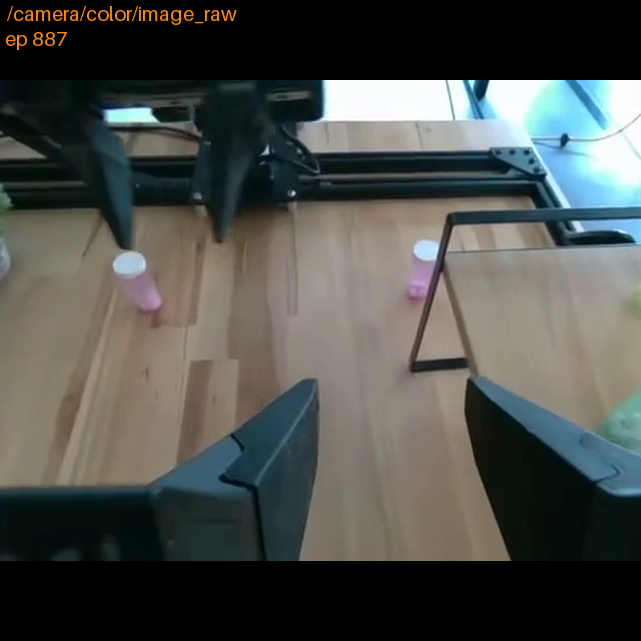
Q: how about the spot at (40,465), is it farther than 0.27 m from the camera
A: Yep.
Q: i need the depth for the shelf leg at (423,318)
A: ~0.338 m.
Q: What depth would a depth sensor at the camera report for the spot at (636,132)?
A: ~2.137 m.
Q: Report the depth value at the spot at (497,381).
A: ~0.228 m.
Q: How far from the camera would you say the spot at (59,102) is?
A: ~0.226 m.
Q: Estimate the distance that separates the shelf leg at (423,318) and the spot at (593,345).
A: ~0.127 m.
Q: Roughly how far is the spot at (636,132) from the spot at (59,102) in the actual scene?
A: ~2.772 m.
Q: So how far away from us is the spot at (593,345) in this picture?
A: ~0.238 m.
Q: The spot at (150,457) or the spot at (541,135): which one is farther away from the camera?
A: The spot at (541,135).
